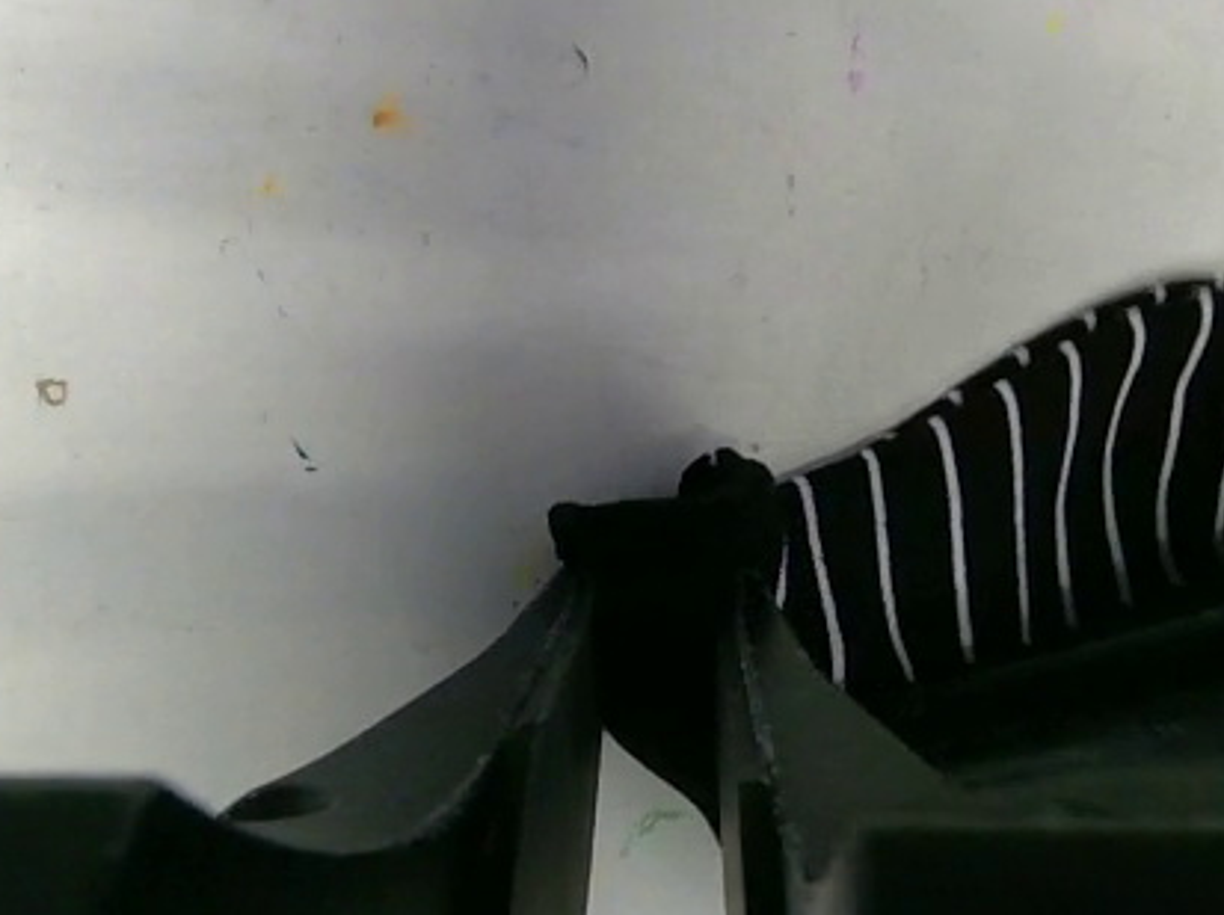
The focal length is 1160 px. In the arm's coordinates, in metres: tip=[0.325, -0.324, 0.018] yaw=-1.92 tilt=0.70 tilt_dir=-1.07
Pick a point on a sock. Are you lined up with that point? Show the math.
Sock: pixel (1101, 469)
Going straight down, the gripper lands at: (656, 585)
Gap right in the picture ≈ 0.076 m
Gap up in the picture ≈ 0.003 m
Picture right, in the arm's axes = (cos(yaw), sin(yaw)) = (cos(-1.92), sin(-1.92)) = (-0.342, -0.940)
Picture up, in the arm's axes = (-sin(yaw), cos(yaw)) = (0.940, -0.342)
Move = gap right × picture right + gap up × picture up = 0.076 × (-0.342, -0.940) + 0.003 × (0.940, -0.342) = (-0.023, -0.072) m
Goal = tip + move = (0.325, -0.324) + (-0.023, -0.072) = (0.302, -0.396) m
Length of the move = √((-0.023)² + (-0.072)²) = 0.076 m
Lined up (within 0.02 m)? 0.076 ≥ 0.02, so no
